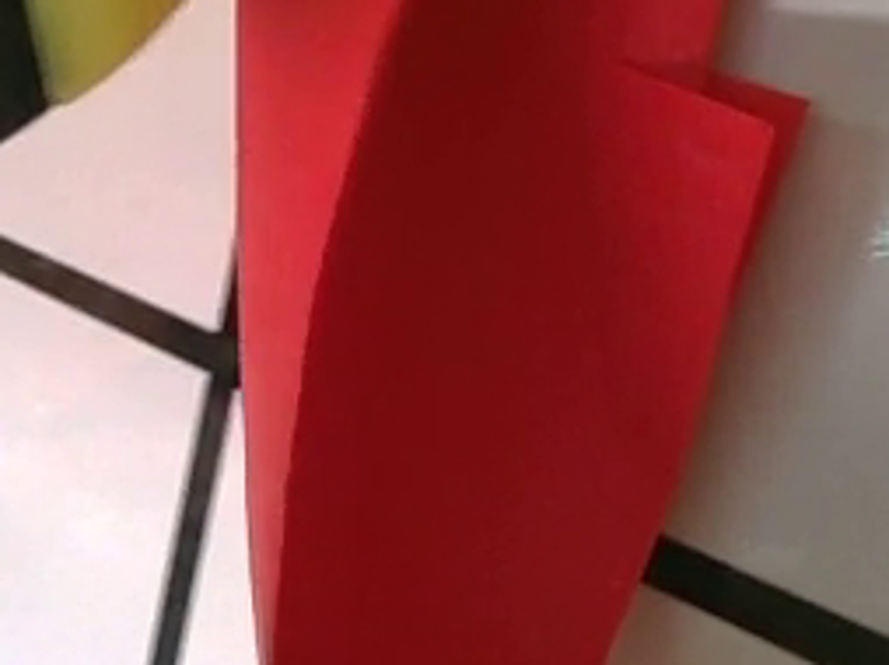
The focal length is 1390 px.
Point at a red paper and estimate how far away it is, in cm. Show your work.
Position in the image: (505, 183)
Endpoints: (238, 88), (797, 120)
Span in the image = √((797 − 238)² + (120 − 88)²) = 560 px
Actual span ≈ 4.1 cm
Depth = focal length × actual span / span in the image = 1390 × 4.1 / 560 = 10.2 cm
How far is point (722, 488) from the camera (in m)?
0.10
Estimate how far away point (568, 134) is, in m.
0.10
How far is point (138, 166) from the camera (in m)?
0.14
